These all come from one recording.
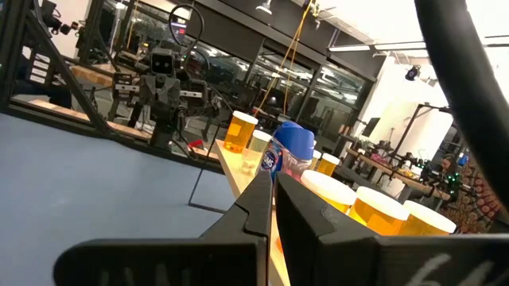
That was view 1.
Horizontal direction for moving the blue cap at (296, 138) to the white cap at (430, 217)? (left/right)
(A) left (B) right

(B) right

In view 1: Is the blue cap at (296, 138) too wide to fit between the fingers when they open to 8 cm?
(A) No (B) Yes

(A) No

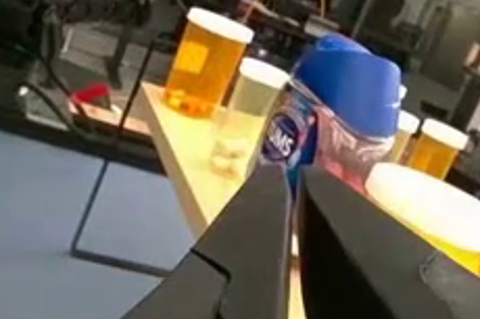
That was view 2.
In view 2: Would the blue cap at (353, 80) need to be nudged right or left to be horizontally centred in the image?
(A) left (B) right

(A) left

